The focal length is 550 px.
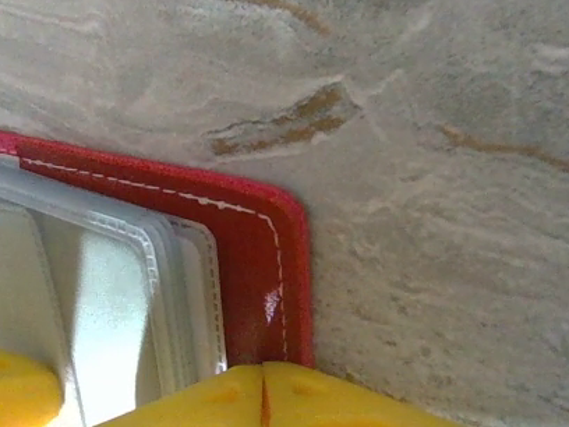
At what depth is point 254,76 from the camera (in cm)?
7.2

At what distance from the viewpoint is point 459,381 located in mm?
80

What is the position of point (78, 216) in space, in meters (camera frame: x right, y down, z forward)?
(-0.034, 0.001, 0.089)

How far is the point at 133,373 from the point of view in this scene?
9.9 centimetres

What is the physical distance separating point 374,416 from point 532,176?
3.6 cm

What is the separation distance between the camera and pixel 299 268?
81mm

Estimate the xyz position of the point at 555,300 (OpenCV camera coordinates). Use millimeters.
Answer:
(33, 10, 68)

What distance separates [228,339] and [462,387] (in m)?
0.037

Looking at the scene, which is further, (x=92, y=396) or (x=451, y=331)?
(x=92, y=396)

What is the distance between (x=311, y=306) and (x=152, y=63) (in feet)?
0.145

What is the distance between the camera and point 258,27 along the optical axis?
0.069 metres

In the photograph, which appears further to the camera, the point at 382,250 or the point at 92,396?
the point at 92,396

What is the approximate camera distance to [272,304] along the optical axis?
85 mm

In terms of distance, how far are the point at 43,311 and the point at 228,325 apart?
39 mm

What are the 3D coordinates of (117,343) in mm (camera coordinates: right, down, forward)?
(-30, 23, 97)

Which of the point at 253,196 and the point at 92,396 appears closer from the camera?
the point at 253,196

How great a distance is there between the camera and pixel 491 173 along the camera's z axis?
64 mm

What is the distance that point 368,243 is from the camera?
7.6 centimetres

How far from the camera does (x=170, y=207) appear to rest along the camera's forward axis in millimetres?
87
